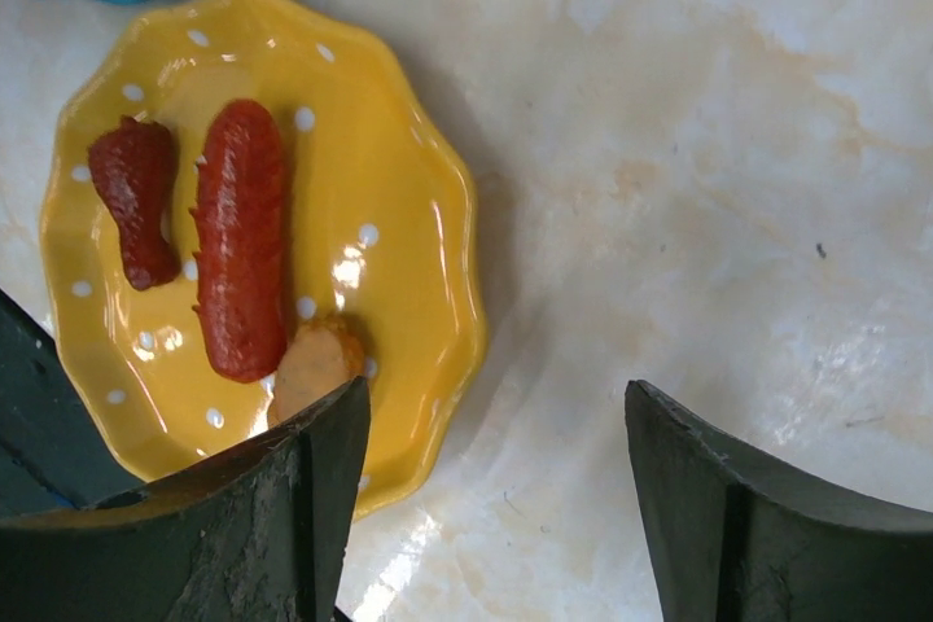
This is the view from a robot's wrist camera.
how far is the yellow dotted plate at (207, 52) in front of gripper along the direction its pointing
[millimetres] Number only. 123
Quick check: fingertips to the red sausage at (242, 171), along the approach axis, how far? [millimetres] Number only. 71
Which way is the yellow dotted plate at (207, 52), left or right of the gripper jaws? left
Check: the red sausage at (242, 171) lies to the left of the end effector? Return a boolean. true
